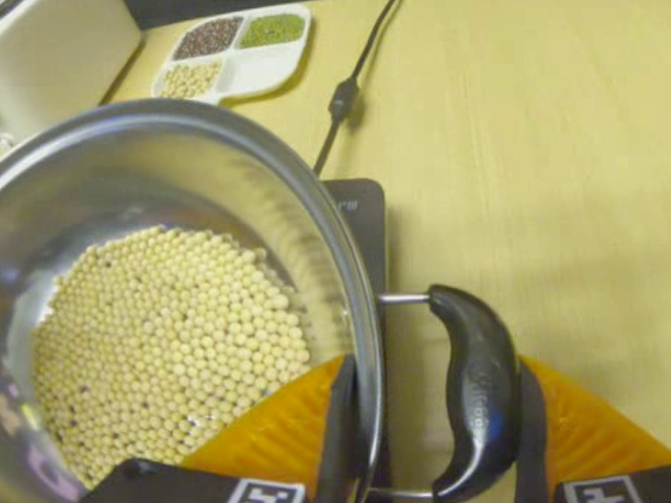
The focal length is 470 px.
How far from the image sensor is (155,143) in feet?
0.629

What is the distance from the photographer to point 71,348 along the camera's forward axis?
0.224m

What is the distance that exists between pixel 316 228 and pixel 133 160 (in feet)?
0.381

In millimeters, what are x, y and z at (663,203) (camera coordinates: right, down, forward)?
(225, -30, 256)

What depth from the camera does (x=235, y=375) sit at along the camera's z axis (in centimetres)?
20.0

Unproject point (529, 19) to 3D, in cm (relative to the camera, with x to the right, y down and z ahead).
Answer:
(18.7, -26.0, 36.8)

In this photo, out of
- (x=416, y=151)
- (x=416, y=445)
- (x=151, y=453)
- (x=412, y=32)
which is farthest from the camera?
(x=412, y=32)

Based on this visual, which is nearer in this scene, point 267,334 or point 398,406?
point 267,334

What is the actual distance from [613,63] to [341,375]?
0.386 m

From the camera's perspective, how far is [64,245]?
0.241 meters

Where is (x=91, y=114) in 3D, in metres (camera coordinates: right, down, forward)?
(-0.123, -0.068, 0.194)

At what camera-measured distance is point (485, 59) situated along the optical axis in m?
0.353

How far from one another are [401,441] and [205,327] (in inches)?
4.83

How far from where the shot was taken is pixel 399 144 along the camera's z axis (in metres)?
0.328

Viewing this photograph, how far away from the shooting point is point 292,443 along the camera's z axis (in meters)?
0.103

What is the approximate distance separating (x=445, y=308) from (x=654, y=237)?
8.17 inches

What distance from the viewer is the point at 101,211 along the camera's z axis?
0.769 ft

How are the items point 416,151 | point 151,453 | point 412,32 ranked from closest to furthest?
point 151,453, point 416,151, point 412,32

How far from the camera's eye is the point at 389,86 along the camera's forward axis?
35.8 cm

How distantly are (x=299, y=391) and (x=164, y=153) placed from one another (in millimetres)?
134

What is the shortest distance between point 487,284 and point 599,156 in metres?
0.142

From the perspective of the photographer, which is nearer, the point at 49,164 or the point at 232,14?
the point at 49,164

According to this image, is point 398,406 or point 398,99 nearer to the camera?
point 398,406
